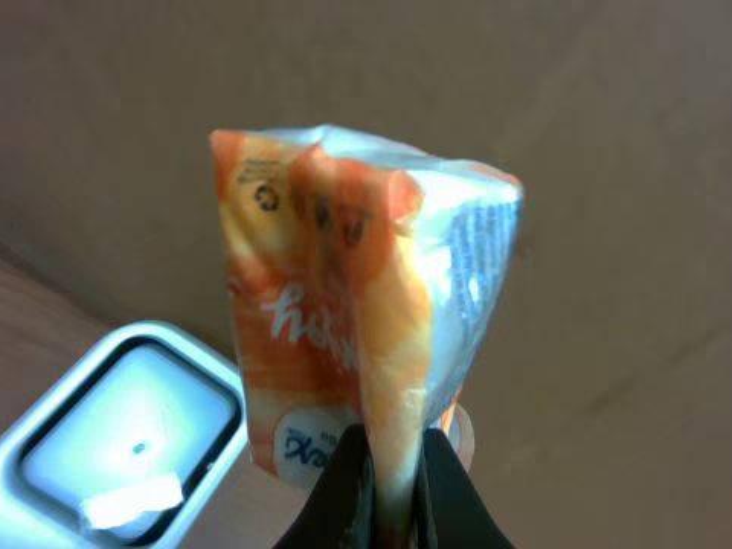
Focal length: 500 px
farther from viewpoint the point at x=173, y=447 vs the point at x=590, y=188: point at x=173, y=447
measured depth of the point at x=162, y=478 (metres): 0.239
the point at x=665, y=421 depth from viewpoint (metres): 0.253
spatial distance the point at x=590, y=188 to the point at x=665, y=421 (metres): 0.144
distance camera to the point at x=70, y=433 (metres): 0.235
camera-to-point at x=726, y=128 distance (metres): 0.171
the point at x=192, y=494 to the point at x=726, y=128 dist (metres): 0.276
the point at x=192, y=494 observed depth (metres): 0.241
